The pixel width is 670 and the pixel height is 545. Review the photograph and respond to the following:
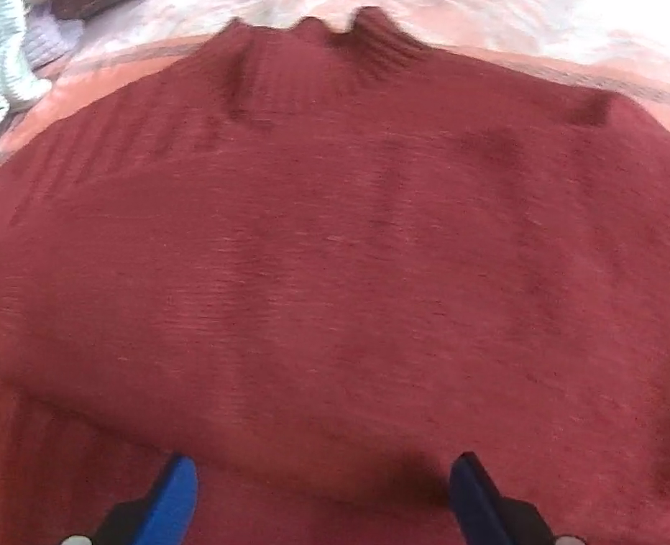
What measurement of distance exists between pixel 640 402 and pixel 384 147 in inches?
5.59

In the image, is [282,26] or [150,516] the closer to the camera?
[150,516]

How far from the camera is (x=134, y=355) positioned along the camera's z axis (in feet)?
0.525

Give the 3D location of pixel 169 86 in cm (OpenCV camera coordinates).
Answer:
(-9.9, -11.9, 24.3)

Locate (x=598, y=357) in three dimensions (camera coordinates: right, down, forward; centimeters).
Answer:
(9.0, 2.5, 12.9)

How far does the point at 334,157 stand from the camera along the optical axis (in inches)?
7.47

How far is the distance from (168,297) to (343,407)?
0.084 metres

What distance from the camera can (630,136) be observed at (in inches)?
6.25

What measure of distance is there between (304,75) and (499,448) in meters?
0.198

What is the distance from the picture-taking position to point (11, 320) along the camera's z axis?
18.4 centimetres

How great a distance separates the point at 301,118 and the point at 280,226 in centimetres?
6.4

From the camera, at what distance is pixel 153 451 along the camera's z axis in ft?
0.463

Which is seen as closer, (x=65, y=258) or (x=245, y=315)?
(x=245, y=315)

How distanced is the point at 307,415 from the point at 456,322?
0.195 feet

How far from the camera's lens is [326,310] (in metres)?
0.157

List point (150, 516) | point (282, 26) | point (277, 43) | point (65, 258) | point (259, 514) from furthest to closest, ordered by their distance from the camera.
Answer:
point (282, 26), point (277, 43), point (65, 258), point (259, 514), point (150, 516)

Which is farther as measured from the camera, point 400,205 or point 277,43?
point 277,43

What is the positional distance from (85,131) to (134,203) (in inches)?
3.81

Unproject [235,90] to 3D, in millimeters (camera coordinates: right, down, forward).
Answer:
(-53, -102, 224)

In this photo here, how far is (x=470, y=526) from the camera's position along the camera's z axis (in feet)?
0.297

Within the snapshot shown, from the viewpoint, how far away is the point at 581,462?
0.377 feet

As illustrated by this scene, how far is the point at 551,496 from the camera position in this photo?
0.113 m

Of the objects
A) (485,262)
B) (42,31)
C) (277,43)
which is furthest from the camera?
(42,31)
